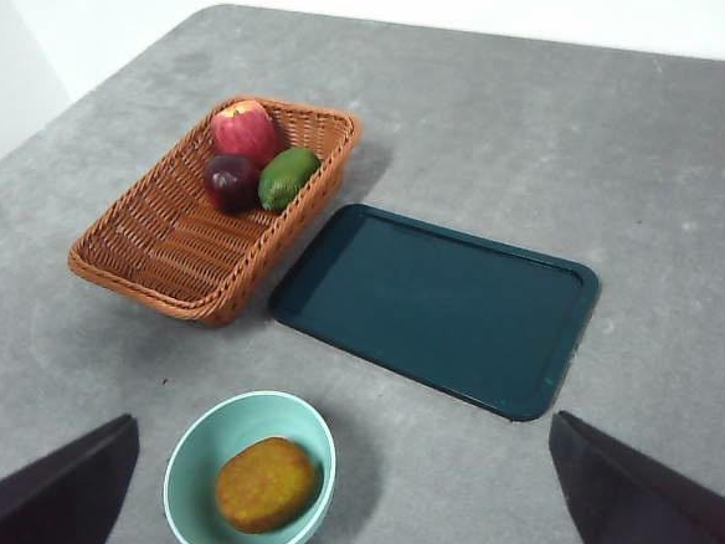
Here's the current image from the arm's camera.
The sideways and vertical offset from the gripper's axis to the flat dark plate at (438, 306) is 8 centimeters to the right and 12 centimeters down.
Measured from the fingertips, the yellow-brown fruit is 29 centimeters away.
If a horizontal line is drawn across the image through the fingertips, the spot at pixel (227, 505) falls below it.
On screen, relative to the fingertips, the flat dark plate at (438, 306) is higher.
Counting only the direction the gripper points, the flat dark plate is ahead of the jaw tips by 36 centimeters.
